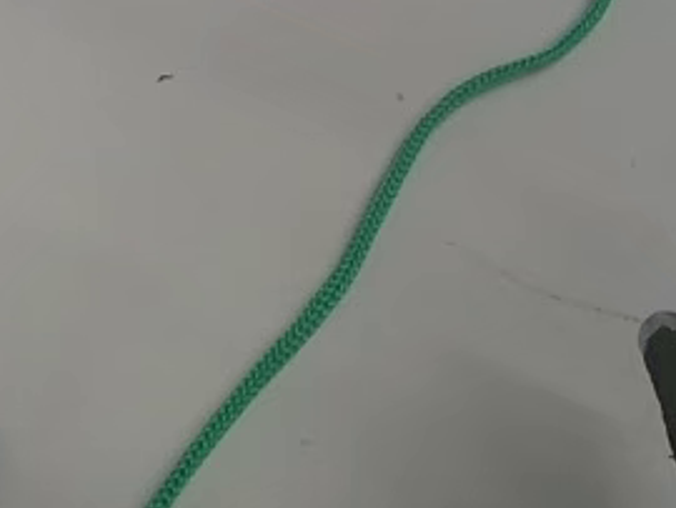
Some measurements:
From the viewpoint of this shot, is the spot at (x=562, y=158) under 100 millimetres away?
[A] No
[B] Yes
A
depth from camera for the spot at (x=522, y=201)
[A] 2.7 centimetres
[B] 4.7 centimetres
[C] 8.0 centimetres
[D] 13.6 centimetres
D
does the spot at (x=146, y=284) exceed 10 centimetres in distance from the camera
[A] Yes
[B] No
A
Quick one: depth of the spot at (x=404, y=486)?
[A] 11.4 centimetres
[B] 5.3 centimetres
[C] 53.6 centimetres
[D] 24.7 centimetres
A
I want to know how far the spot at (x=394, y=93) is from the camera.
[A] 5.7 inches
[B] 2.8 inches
A
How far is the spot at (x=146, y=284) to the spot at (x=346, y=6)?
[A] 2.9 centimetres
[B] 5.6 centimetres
B
